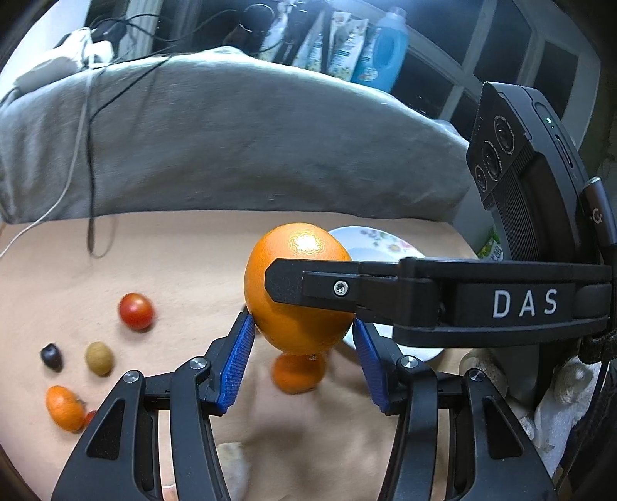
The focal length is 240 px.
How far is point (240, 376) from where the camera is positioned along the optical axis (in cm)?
8.6

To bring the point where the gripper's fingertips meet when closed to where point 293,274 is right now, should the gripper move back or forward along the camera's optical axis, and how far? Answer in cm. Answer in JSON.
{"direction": "back", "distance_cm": 3.8}

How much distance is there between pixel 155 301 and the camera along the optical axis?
18.2 centimetres

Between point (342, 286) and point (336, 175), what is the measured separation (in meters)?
0.26

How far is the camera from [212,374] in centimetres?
7.0

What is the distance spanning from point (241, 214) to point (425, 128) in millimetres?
287

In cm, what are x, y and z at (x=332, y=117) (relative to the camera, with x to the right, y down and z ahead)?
(3.2, -15.9, 23.8)

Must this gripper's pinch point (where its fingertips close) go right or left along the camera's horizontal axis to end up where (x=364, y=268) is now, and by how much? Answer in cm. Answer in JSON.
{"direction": "right", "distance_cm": 1.9}

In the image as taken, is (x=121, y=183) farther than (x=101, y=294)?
Yes

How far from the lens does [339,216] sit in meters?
0.36

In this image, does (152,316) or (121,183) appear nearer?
(152,316)

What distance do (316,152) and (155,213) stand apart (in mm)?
216

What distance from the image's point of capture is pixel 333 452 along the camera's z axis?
0.439 ft

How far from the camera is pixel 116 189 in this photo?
0.21 m

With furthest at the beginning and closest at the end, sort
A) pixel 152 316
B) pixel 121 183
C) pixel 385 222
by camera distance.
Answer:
pixel 385 222 > pixel 121 183 > pixel 152 316

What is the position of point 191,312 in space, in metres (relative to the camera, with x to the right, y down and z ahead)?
(-0.100, 0.050, 0.189)

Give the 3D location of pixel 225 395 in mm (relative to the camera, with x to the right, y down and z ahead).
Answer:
(-26, 46, 65)

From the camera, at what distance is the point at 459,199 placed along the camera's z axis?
387 mm

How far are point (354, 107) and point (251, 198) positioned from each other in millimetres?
173

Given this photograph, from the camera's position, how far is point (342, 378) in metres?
0.18

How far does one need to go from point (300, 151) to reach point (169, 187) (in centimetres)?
16.4

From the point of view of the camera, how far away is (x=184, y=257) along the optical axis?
8.86 inches

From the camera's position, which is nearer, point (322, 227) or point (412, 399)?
point (412, 399)

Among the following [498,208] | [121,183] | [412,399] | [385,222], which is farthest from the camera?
[385,222]

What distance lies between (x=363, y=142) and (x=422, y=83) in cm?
114.5

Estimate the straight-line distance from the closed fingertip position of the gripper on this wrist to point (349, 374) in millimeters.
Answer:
99

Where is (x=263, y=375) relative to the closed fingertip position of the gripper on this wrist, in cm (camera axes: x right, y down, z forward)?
(-3.2, 6.1, 4.1)
